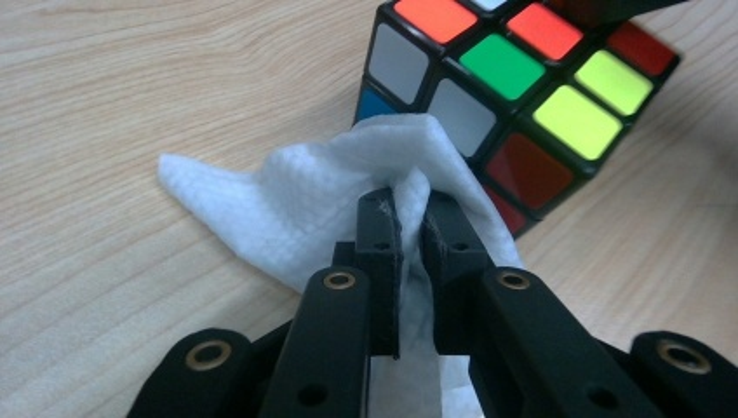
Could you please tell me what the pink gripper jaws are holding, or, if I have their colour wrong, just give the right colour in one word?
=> Black.
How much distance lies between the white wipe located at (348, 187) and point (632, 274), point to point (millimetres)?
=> 103 millimeters
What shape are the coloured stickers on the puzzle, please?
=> The stickers are roughly square with rounded corners.
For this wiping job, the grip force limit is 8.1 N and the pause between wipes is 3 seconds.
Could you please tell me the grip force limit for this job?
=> The grip force limit is 8.1 N.
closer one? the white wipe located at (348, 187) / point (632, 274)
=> the white wipe located at (348, 187)
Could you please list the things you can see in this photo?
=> A black gripper, a white wipe, a colourful puzzle cube and a wood-grain surface are in view.
